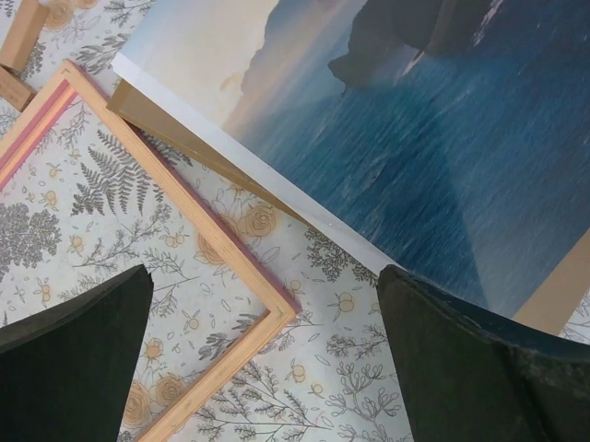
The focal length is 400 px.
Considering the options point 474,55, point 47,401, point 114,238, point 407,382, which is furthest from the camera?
point 114,238

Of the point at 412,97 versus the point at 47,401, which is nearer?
the point at 47,401

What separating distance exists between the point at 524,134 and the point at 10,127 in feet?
1.519

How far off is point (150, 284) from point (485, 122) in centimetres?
26.3

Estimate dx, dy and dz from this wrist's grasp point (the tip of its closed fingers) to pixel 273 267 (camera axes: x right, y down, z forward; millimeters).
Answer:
(-7, 19, 184)

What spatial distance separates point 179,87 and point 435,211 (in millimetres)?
236

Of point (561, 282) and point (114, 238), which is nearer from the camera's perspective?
point (561, 282)

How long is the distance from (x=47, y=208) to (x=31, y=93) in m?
0.122

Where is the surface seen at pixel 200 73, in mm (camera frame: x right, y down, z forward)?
(-83, -129, 343)

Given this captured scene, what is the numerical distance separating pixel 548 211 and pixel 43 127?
17.93 inches

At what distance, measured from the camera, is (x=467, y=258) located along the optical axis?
0.970ft

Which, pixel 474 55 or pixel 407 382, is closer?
pixel 407 382

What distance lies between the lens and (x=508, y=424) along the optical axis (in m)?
0.072

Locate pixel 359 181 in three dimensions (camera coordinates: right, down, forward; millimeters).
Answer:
(50, -30, 317)

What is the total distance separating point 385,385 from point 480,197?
15.6 centimetres

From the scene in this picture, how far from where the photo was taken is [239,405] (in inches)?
12.91

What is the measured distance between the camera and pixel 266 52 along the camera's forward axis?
0.341 meters

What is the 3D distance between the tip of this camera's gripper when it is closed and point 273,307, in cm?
16.6

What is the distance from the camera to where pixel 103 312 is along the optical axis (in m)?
0.102

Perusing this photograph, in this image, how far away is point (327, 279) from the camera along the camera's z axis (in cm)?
32.1

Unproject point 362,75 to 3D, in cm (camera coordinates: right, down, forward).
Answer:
(5.4, -11.7, 32.5)

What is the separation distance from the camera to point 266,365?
0.326m

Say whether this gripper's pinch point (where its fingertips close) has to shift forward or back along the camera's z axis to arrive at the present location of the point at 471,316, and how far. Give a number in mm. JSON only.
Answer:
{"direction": "back", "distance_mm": 51}

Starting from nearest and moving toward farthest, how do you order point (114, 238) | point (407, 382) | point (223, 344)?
1. point (407, 382)
2. point (223, 344)
3. point (114, 238)

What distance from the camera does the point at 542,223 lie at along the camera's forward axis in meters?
0.287

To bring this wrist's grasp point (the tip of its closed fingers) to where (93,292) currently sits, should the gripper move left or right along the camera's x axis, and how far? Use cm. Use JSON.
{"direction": "left", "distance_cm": 4.5}

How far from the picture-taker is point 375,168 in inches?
12.43
